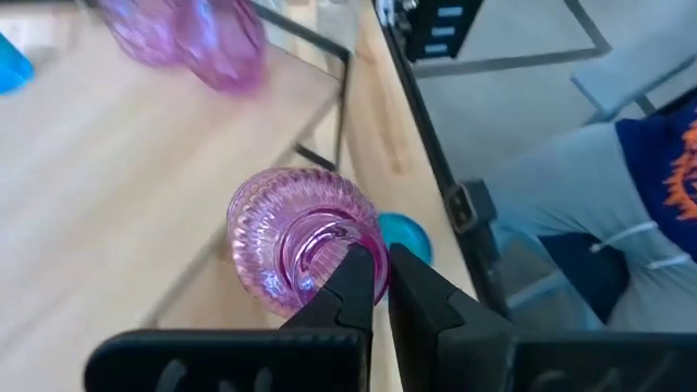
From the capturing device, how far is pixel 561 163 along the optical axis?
2.303 feet

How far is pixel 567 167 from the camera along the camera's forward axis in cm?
69.3

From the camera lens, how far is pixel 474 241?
0.373m

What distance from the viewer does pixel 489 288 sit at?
0.369 metres

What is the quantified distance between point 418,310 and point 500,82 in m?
1.805

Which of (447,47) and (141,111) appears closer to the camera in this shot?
(141,111)

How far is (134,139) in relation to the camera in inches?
9.86

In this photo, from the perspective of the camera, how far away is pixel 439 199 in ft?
1.357

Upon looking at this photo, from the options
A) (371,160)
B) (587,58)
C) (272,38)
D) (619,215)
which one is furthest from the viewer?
(587,58)

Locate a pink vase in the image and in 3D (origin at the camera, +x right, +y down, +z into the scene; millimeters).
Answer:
(295, 242), at (-17, 14, 111)

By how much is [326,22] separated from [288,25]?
0.718ft

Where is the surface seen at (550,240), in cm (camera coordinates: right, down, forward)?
(40.2, 8.3, 70.5)

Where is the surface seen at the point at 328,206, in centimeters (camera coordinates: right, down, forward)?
(-0.7, 0.2, 11.5)

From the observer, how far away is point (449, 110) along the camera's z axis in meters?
1.542

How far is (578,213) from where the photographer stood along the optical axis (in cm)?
67.8

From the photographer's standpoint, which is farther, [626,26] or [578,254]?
[626,26]

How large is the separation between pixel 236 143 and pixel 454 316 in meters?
0.227

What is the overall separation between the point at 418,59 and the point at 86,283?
0.696 m
